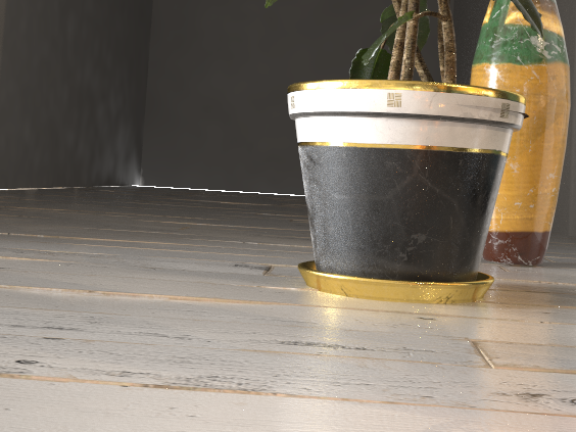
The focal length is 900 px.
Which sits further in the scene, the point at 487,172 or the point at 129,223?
the point at 129,223

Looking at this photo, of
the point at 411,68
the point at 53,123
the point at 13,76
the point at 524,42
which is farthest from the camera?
the point at 53,123

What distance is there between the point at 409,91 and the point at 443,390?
55 cm

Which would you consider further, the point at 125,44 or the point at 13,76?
the point at 125,44

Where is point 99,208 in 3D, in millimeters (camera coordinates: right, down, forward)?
(-691, -29, 3351)

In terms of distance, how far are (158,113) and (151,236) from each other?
19.2ft

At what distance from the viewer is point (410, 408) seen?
663 millimetres

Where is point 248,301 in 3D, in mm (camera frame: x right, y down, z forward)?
(-49, 106, 1158)

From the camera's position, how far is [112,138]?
271 inches

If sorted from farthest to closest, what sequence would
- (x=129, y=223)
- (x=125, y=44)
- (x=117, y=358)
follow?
(x=125, y=44)
(x=129, y=223)
(x=117, y=358)

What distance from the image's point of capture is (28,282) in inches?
48.0

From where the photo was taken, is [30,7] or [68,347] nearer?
[68,347]

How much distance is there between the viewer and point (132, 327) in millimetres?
931

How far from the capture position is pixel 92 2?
6.07m

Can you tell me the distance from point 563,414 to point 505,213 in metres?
1.23

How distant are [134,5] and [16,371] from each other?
6.82 meters

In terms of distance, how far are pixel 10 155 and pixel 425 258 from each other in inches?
158

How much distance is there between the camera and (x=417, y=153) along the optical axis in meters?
1.21

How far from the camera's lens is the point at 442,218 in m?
1.24

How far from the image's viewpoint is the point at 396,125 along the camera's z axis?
3.94 feet

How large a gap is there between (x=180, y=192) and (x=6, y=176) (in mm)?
1623

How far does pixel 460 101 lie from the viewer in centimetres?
119

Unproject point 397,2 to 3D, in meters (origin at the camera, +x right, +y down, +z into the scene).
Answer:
(0.18, -0.34, 1.42)
